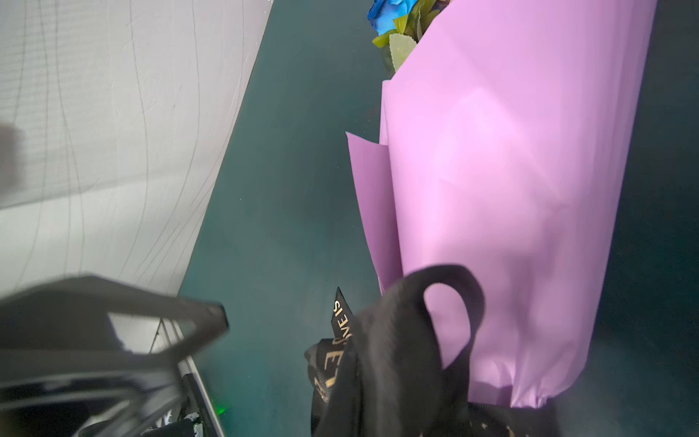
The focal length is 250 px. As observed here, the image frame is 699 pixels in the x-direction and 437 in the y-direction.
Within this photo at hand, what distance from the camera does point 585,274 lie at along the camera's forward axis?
0.351ft

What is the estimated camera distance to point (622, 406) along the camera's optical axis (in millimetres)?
122

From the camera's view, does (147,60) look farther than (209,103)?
No

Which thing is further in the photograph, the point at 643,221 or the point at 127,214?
the point at 127,214

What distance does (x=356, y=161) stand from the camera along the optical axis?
0.510 feet

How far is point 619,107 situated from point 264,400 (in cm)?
38.4

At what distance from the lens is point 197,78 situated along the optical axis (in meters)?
0.51

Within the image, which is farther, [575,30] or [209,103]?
[209,103]

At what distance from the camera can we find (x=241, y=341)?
0.35 meters

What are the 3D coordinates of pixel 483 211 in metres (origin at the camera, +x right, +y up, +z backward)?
(0.063, 0.000, -0.124)

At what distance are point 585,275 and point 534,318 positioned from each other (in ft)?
0.09

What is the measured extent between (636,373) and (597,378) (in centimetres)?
1.6

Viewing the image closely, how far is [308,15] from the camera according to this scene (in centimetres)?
44.6

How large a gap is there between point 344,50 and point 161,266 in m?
0.57

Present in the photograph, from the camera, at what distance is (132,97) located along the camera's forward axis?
17.90 inches

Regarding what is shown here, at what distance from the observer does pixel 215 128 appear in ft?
1.83

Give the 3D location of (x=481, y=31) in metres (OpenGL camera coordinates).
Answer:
(0.064, 0.088, -0.127)

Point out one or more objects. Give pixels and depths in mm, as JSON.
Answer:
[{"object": "blue flower", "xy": [386, 15], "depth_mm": 238}]
